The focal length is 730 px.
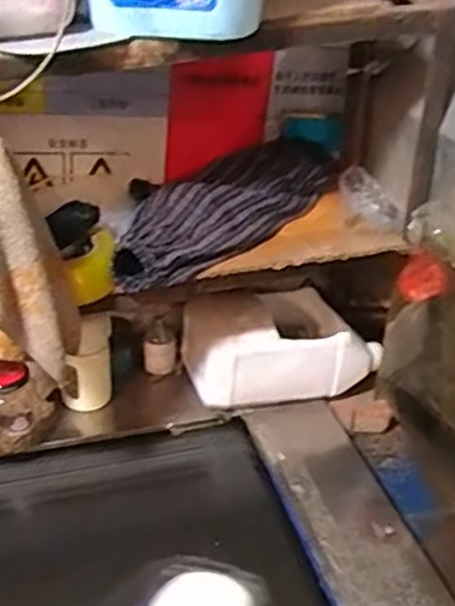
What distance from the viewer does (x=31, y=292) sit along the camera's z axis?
2.462 feet

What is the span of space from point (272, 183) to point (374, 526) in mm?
478

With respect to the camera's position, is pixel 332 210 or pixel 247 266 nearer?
pixel 247 266

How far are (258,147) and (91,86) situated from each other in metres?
0.24

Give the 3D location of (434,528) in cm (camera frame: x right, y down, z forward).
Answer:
(28.8, 31.5, 101.7)

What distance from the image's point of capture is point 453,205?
932 millimetres

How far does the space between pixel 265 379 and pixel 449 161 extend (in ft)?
1.29

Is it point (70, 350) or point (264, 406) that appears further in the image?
point (264, 406)

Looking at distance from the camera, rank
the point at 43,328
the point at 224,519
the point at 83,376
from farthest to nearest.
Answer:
the point at 83,376, the point at 224,519, the point at 43,328

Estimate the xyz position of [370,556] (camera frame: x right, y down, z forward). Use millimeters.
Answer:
(174, 308, 883)

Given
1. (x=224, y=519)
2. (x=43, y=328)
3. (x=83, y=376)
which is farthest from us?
(x=83, y=376)

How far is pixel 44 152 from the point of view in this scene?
1.03 m

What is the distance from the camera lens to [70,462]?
1022 millimetres

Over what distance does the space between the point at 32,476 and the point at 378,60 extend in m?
0.74

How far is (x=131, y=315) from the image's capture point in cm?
118.4

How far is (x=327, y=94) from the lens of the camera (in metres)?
1.11

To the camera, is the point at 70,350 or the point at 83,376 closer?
the point at 70,350

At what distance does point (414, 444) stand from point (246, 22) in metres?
0.68

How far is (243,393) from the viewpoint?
107.5 centimetres

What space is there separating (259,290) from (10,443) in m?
0.47

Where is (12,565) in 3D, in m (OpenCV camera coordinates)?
(-0.263, 0.321, 0.875)

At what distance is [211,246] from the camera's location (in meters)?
0.93

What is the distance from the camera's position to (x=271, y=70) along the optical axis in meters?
1.07
